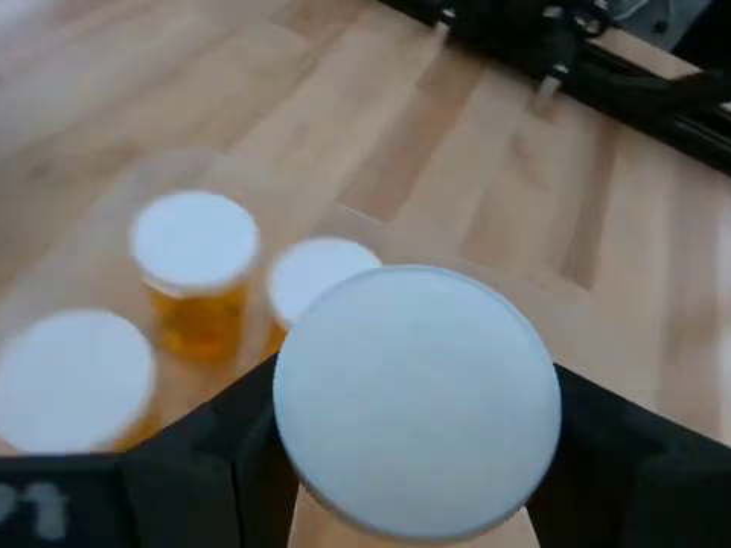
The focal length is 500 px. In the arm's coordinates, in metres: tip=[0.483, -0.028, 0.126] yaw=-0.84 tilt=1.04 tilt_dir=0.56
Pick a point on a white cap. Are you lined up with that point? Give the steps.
White cap: at (416, 393)
Where the gripper would land, going straight down: (407, 365)
Gap right in the image ≈ -0.008 m
Gap up in the image ≈ -0.018 m
Image right, in the arm's axes = (cos(yaw), sin(yaw)) = (cos(-0.84), sin(-0.84)) = (0.667, -0.745)
Image up, in the arm's axes = (-sin(yaw), cos(yaw)) = (0.745, 0.667)
Move = gap right · image right + gap up · image up = -0.008 · (0.667, -0.745) + (-0.018) · (0.745, 0.667) = (-0.019, -0.006) m
Goal = tip + move = (0.483, -0.028) + (-0.019, -0.006) = (0.464, -0.034) m
Distance to move = √((-0.019)² + (-0.006)²) = 0.01992 m
Lined up (within 0.02 m)? 0.01992 < 0.02, so yes
